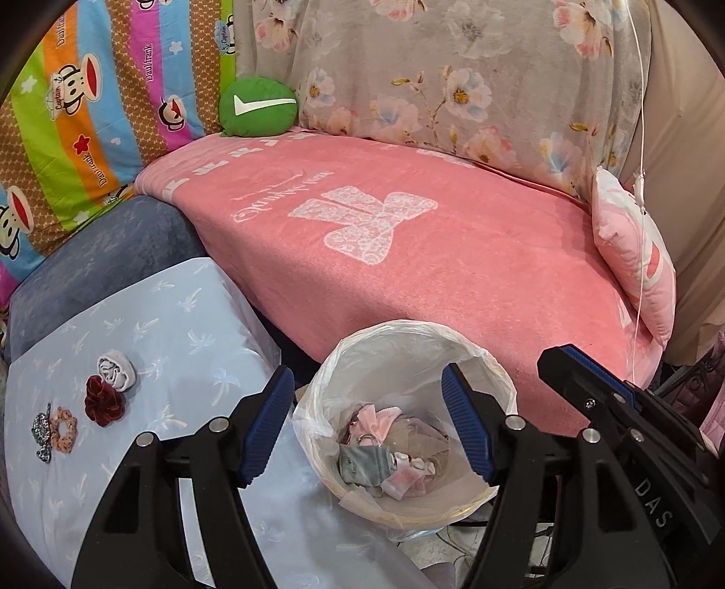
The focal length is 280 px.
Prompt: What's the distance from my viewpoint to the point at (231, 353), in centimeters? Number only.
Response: 32.9

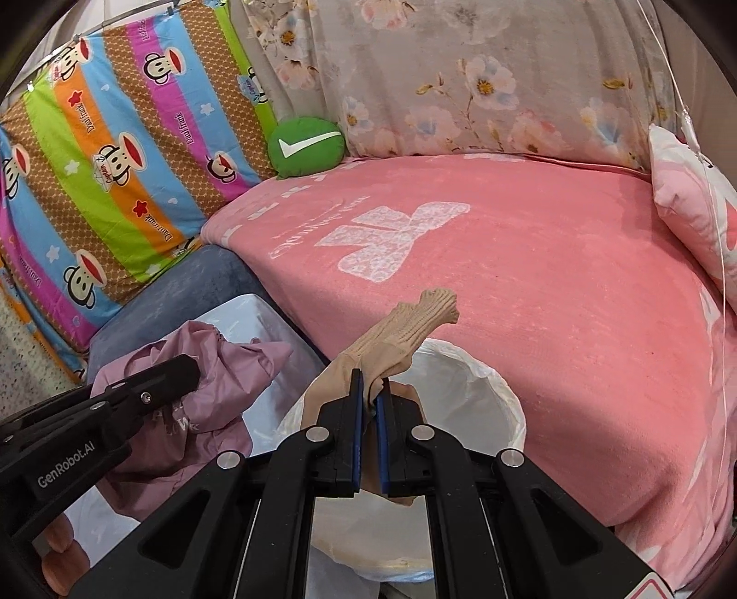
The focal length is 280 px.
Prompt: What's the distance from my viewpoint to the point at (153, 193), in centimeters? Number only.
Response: 77.7

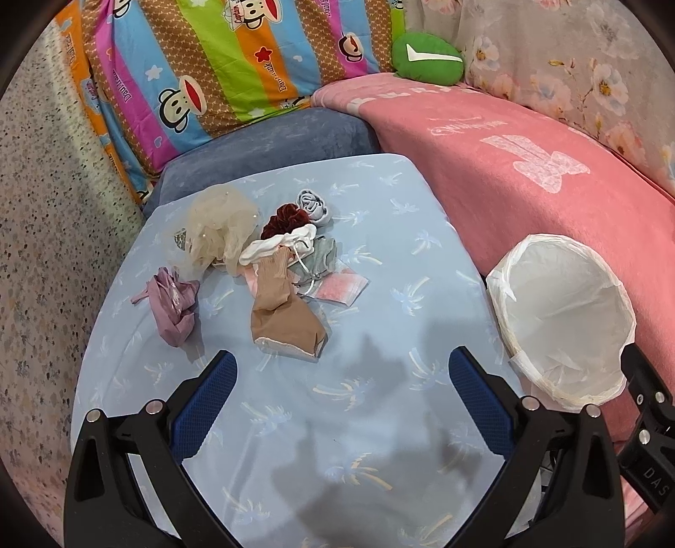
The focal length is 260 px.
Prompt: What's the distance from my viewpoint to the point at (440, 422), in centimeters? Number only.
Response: 19.9

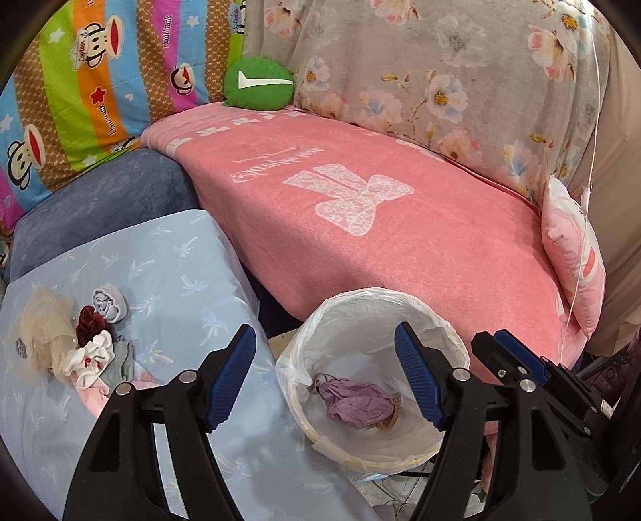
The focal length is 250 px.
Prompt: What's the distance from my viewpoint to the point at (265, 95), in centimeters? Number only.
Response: 92.6

